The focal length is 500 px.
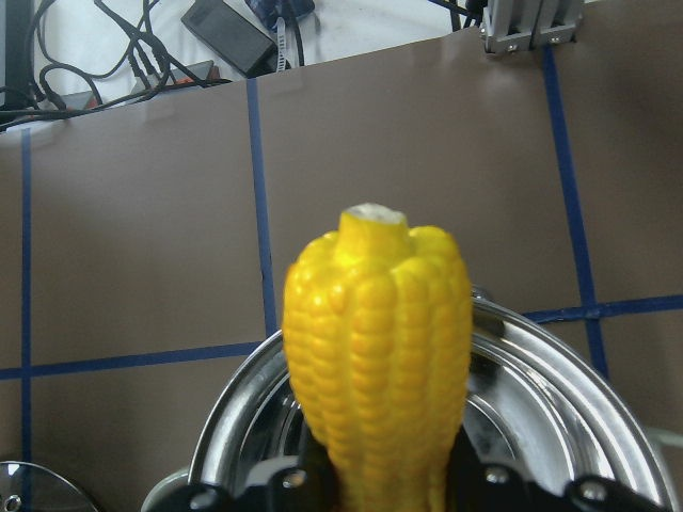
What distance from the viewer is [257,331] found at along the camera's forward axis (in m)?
0.409

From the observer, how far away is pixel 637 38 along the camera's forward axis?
0.376 meters

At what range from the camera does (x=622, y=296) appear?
1.162 ft

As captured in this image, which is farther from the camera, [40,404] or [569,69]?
[40,404]

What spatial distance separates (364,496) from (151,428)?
34.3 centimetres

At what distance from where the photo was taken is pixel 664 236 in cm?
35.4

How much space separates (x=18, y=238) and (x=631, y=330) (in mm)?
532

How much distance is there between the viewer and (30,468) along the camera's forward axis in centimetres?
43.3

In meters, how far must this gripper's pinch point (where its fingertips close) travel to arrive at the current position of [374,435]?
0.047

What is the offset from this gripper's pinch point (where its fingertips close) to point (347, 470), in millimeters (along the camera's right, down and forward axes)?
(-11, -4, -35)

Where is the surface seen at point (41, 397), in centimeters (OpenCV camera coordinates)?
(-27.1, 12.5, 44.3)

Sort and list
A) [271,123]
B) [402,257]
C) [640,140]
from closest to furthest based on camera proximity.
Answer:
[402,257], [640,140], [271,123]

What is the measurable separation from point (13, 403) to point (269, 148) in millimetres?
328

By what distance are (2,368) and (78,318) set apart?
0.090 metres

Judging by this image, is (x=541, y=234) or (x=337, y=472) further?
(x=541, y=234)

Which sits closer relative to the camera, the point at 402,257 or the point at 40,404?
the point at 402,257

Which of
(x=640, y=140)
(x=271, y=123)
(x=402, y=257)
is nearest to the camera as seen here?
(x=402, y=257)

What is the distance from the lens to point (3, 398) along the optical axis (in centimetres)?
45.1

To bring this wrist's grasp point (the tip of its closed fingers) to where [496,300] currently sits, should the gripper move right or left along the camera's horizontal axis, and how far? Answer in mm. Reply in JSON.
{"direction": "right", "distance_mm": 103}

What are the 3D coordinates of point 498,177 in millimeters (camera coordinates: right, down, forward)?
(121, -62, 384)

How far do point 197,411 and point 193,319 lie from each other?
0.076 metres

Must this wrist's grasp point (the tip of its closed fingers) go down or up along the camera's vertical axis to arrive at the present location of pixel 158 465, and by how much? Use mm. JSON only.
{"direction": "down", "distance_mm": 115}

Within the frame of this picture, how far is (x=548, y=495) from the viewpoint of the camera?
4.43 inches

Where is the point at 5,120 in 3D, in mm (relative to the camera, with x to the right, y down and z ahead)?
(-348, -142, 509)

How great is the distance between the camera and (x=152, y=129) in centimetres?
45.6

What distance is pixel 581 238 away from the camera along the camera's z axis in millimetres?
365

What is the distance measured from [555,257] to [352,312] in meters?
0.305
